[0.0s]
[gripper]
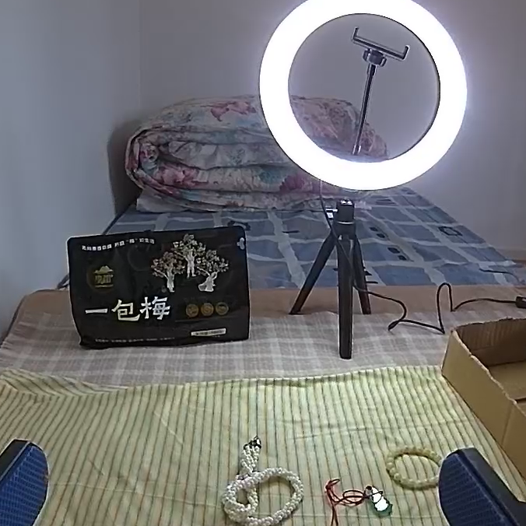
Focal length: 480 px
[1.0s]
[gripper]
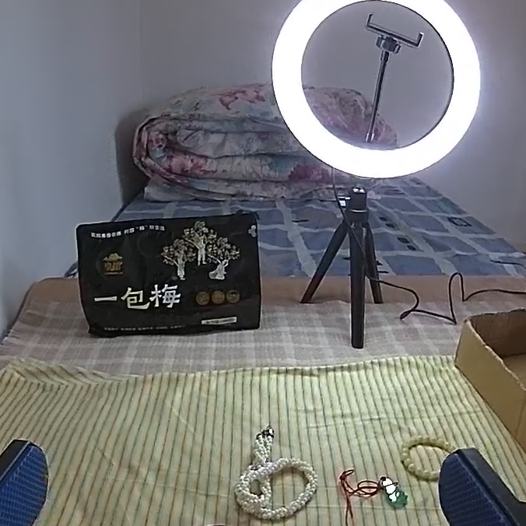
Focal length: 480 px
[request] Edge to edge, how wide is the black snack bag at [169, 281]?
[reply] That'd be about 15.0 cm.
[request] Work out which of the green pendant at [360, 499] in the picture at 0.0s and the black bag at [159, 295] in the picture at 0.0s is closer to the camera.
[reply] The green pendant is closest.
